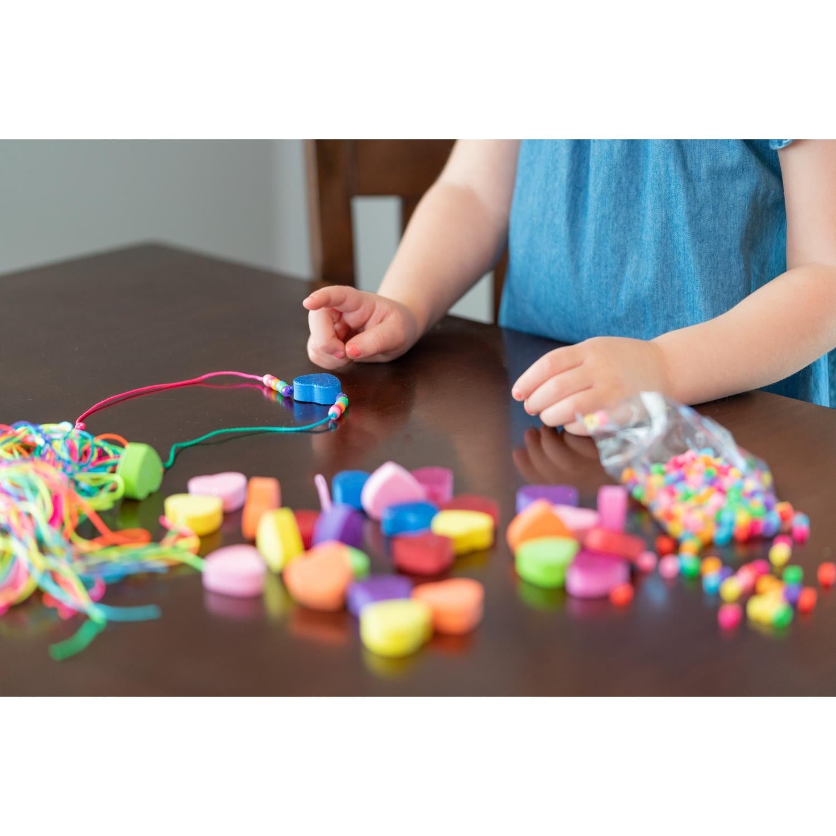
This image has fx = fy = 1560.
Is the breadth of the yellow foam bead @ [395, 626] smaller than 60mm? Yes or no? Yes
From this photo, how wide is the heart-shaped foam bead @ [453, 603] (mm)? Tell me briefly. Around 33mm, I'd say.
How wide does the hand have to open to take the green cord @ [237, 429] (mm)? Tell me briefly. Somewhere near 2mm.
